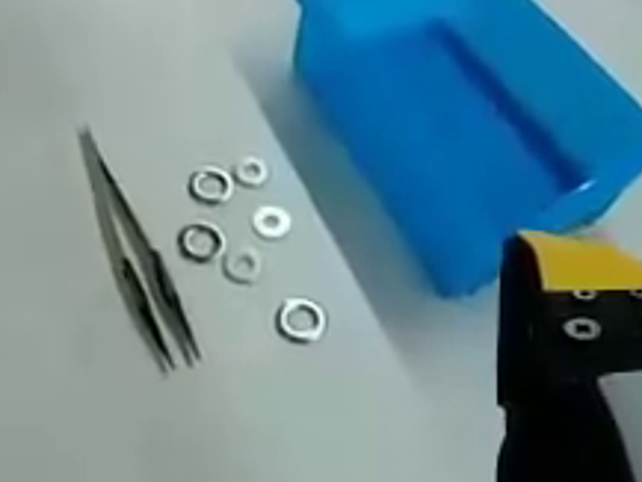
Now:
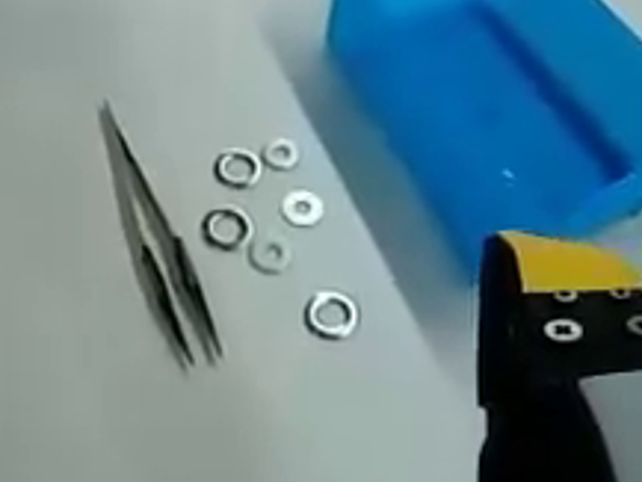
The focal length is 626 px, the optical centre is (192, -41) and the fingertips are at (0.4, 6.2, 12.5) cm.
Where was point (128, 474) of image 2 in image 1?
[115, 471]
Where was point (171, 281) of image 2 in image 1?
[151, 291]
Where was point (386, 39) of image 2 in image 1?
[350, 61]
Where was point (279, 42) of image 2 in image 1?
[248, 66]
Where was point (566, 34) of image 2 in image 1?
[523, 54]
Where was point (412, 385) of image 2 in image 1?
[380, 387]
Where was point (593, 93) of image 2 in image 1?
[548, 109]
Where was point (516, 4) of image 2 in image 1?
[475, 27]
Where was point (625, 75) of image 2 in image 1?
[579, 93]
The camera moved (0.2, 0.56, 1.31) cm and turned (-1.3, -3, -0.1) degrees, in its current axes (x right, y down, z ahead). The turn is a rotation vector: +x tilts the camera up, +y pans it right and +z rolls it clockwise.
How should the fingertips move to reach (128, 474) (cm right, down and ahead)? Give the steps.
Same point in image 1: (115, 471)
Lens distortion: too large to triangulate
Estimated depth ≈ 14.1 cm
Right of the camera ≈ -1.9 cm
Down from the camera ≈ 15.6 cm
From the fingertips = (right, down, depth) - fingertips = (-1.9, 15.6, 14.1) - (0.4, 6.2, 12.5) = (-2.3, 9.4, 1.6) cm
Would closing now pinch that exact spot? no
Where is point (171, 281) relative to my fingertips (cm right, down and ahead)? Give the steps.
Same point in image 1: (151, 291)
Lens distortion: too large to triangulate
Estimated depth ≈ 20.1 cm
Right of the camera ≈ -0.7 cm
Down from the camera ≈ 11.4 cm
From the fingertips = (right, down, depth) - fingertips = (-0.7, 11.4, 20.1) - (0.4, 6.2, 12.5) = (-1.1, 5.2, 7.6) cm
Would closing now pinch that exact spot? no
